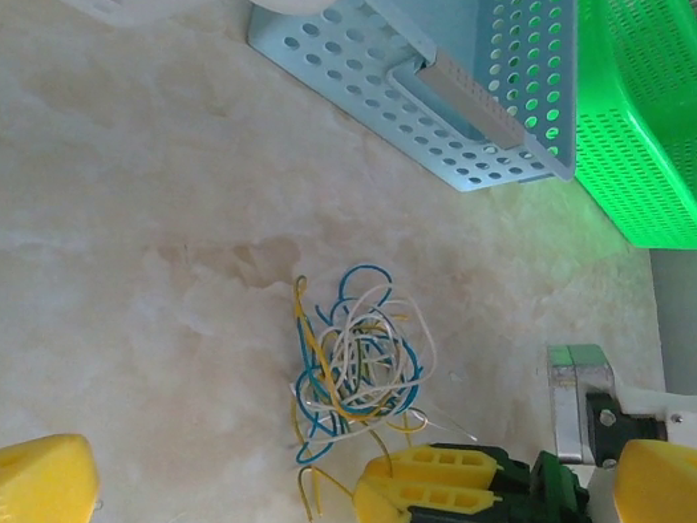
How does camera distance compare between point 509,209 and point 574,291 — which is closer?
point 509,209

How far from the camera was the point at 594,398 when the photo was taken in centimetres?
19.2

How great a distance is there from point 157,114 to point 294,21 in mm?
77

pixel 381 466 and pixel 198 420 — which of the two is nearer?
pixel 198 420

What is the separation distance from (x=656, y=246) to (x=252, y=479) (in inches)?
21.44

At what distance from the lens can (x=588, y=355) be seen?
21.1 centimetres

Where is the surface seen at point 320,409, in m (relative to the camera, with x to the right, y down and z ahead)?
(-0.013, 0.072, 0.252)

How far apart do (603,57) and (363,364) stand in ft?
0.94

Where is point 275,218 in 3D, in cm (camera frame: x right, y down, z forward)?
(-3.7, -2.2, 26.8)

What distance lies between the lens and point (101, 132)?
21.4 centimetres

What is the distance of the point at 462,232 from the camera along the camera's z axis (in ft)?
1.25

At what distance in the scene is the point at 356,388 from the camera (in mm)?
269

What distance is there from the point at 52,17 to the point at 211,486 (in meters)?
0.20

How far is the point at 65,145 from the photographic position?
0.670ft

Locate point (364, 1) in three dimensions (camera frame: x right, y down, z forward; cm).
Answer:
(0.7, -11.0, 22.2)

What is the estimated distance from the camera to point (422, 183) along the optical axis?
14.06 inches

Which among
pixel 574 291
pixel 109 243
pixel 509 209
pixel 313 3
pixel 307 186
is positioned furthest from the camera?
pixel 574 291

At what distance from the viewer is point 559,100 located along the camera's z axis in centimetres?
35.2

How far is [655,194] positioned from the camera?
1.607 ft

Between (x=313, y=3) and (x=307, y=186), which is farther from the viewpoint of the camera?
(x=307, y=186)

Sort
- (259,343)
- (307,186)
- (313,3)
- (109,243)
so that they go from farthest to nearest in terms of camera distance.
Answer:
(307,186) → (259,343) → (109,243) → (313,3)

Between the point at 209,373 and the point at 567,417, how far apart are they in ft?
0.49

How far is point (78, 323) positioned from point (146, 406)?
4.3 cm
